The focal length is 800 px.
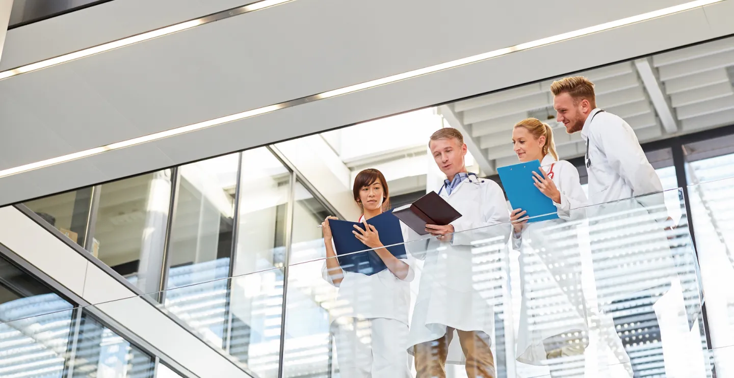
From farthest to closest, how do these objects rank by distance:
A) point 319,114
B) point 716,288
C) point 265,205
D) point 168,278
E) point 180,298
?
point 265,205
point 168,278
point 319,114
point 180,298
point 716,288

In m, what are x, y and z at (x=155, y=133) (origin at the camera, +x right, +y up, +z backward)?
(-1.46, 0.38, -5.50)

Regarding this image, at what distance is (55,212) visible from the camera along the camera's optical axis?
7.18m

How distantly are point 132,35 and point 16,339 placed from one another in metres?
1.97

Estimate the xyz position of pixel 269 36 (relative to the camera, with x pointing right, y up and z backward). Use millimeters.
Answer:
(-568, 890, -4668)

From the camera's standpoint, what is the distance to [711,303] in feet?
12.1

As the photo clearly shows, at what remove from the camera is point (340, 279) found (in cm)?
417

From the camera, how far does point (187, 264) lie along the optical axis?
8570mm

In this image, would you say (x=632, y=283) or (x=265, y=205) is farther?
(x=265, y=205)

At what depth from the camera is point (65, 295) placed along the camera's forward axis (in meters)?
7.07

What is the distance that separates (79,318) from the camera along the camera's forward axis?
464cm

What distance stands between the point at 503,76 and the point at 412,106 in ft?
2.13

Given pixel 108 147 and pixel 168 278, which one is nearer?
pixel 108 147

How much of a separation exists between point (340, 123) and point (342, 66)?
0.66 m

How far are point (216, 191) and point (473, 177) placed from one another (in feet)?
18.4

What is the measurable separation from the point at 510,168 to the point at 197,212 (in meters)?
5.66

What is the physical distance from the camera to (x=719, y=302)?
12.1 ft

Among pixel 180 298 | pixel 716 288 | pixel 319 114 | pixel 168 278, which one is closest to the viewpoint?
pixel 716 288

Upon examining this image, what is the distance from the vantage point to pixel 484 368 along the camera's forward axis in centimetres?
375

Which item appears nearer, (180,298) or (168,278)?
(180,298)

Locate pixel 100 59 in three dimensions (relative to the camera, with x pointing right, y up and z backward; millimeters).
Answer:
(-1629, 792, -4871)

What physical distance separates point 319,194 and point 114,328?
6845 mm

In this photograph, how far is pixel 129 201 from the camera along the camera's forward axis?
7996 millimetres
